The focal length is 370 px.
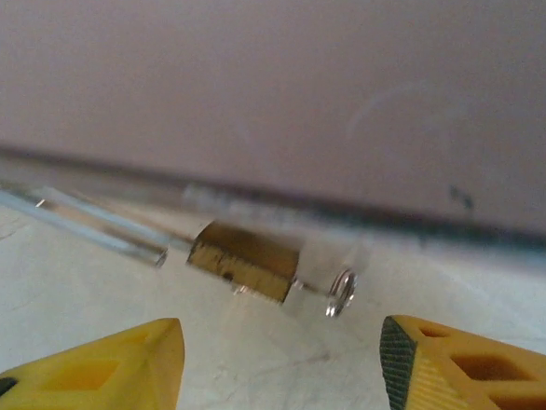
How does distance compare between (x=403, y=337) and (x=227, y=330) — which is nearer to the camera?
(x=403, y=337)

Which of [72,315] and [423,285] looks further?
[72,315]

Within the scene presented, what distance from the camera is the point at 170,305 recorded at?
0.126 m

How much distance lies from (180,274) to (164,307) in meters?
0.013

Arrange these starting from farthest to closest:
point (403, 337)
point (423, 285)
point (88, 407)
1. point (423, 285)
2. point (403, 337)
3. point (88, 407)

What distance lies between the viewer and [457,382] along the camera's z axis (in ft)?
0.199

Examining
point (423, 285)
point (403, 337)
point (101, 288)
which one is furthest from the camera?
point (101, 288)

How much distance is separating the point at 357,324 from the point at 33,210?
123mm

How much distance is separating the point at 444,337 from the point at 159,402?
0.062m

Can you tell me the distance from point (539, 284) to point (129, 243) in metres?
0.128

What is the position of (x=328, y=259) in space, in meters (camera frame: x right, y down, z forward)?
(0.017, 0.017, 0.114)

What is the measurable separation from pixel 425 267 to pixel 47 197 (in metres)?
0.133

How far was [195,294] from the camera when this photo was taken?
124 mm

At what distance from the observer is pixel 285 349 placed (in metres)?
0.118

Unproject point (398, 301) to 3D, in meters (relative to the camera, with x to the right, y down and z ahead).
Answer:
(0.038, 0.029, 0.110)

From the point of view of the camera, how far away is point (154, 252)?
12.6 cm

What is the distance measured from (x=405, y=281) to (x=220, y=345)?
64 mm

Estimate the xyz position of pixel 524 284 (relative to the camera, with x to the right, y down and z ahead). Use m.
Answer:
(0.071, 0.023, 0.103)

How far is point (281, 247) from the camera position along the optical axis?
115 mm

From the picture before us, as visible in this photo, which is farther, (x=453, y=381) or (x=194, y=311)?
(x=194, y=311)

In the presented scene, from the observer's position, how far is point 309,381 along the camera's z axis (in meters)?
0.117

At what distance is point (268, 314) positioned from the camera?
0.119 metres

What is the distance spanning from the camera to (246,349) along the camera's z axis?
0.121 m
